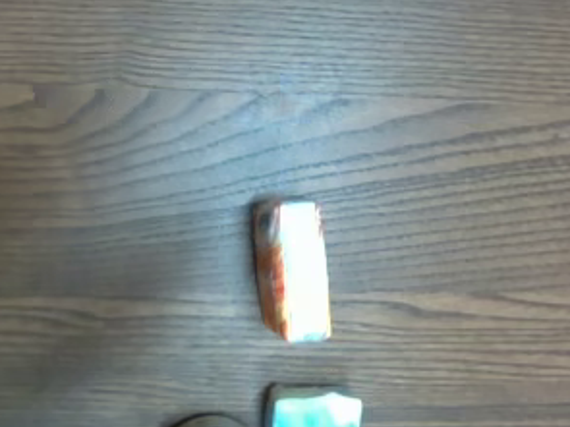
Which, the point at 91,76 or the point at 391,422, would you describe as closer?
the point at 91,76

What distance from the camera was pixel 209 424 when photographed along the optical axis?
360mm

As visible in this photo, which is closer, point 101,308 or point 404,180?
point 101,308

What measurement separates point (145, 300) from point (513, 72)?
269 mm

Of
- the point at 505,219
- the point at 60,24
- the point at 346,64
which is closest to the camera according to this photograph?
the point at 60,24

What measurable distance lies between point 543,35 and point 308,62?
0.508 ft

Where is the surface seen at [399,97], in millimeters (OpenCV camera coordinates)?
(69, -71, 396)

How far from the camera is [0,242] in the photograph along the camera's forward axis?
346 millimetres

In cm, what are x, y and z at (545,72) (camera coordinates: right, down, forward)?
(16.4, -8.9, 41.8)

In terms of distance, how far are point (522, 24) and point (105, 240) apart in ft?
0.959

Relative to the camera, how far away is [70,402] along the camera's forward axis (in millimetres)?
357

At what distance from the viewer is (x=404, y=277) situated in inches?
15.78

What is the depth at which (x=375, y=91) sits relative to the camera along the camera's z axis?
39.3 cm

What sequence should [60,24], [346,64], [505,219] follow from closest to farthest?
1. [60,24]
2. [346,64]
3. [505,219]

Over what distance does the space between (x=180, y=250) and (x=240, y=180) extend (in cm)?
5.5

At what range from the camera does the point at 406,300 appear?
1.318ft

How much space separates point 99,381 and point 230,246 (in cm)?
11.2

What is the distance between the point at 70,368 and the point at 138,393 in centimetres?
4.3

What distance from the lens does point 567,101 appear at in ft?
1.383

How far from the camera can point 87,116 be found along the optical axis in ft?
1.164

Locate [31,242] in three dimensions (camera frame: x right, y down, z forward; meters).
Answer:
(-0.147, 0.017, 0.350)

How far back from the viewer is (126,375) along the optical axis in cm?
36.4

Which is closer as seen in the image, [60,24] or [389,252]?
[60,24]
